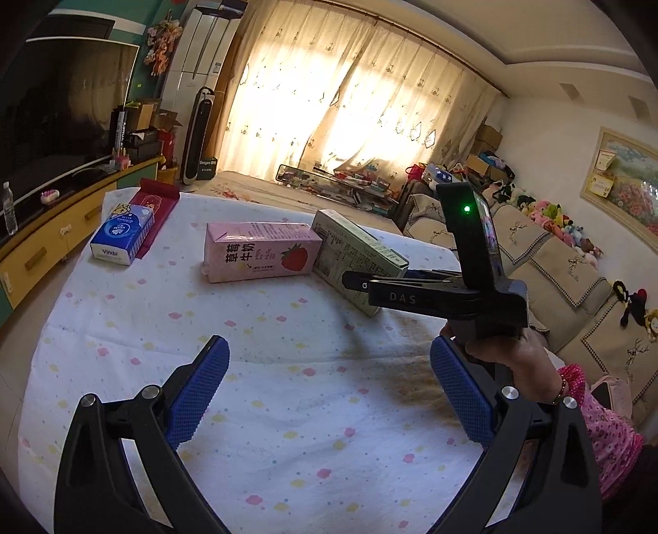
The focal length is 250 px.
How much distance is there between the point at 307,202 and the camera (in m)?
2.15

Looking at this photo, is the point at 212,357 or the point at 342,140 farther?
the point at 342,140

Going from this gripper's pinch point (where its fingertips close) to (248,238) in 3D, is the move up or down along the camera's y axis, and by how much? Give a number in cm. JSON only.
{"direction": "up", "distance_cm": 6.7}

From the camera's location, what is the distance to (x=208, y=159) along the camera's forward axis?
220.5cm

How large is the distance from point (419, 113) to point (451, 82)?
0.62m

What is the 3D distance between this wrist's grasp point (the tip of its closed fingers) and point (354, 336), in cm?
12.9

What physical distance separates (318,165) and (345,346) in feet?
8.83

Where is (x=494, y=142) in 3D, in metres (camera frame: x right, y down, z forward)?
(1.958, -1.509, 2.213)

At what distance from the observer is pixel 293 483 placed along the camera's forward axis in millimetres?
119

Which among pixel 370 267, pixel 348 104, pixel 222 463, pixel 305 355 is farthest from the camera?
pixel 348 104

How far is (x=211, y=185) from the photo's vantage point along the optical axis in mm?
1817

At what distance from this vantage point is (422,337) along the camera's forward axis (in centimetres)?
28.9

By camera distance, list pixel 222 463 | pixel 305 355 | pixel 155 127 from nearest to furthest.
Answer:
pixel 222 463
pixel 305 355
pixel 155 127

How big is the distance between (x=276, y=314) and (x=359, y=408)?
0.12m

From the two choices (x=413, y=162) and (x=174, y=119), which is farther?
(x=413, y=162)

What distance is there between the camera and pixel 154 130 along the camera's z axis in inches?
54.93

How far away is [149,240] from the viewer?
23.6cm

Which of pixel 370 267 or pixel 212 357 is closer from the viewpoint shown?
pixel 212 357

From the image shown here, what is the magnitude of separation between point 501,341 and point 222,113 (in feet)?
9.53

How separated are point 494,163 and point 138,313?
9.343 feet

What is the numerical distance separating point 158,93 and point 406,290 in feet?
8.66

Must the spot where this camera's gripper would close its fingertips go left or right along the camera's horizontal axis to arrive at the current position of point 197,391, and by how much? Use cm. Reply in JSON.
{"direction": "left", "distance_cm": 4.7}

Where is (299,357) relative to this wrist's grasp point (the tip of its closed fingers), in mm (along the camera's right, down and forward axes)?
(-24, 40, 78)

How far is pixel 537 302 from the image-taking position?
1213 mm

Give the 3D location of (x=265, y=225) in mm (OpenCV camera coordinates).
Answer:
(-67, -49, 264)

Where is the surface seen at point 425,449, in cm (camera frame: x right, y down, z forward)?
(8.3, 15.2, 16.3)

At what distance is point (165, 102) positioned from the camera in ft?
5.04
